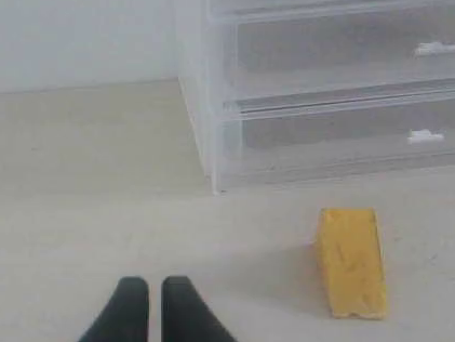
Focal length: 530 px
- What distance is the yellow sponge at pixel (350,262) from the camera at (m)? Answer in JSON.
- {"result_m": 0.351}
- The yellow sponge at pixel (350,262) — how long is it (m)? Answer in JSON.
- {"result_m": 0.072}
